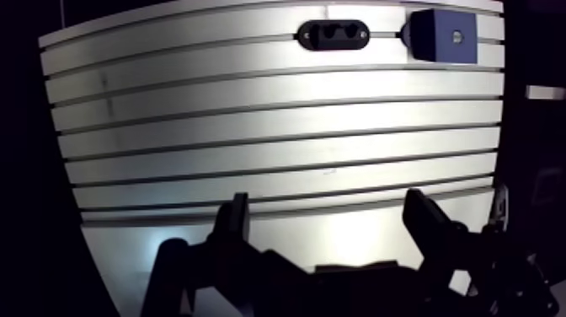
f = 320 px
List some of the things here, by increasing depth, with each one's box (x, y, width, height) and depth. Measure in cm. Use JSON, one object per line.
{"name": "blue box", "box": [408, 9, 70, 54], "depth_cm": 36.7}
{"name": "black oval socket holder", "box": [295, 20, 75, 31], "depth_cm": 42.1}

